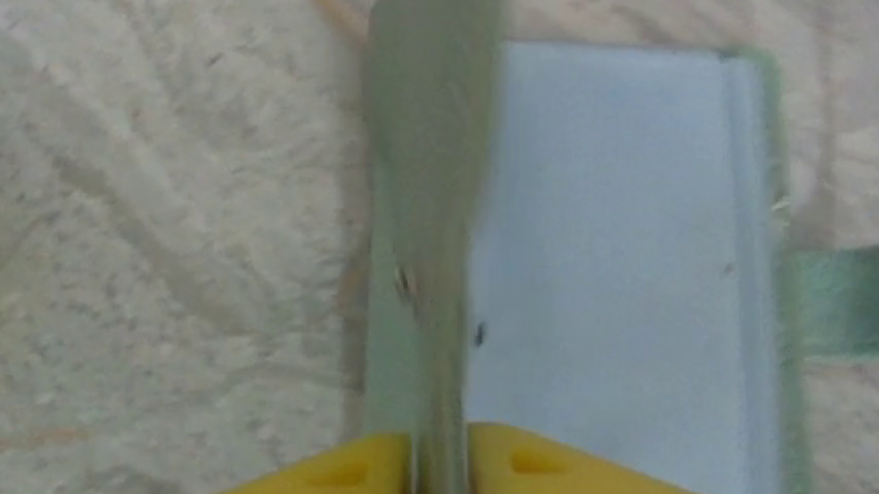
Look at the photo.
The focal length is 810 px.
Q1. How far left or right of the fingertips is the pale blue credit card near (614, 266)?
Options: 4cm left | 4cm right
A1. 4cm right

Q2. how far ahead along the gripper direction is the pale blue credit card near (614, 266)
Options: 14cm | 7cm | 30cm
A2. 7cm

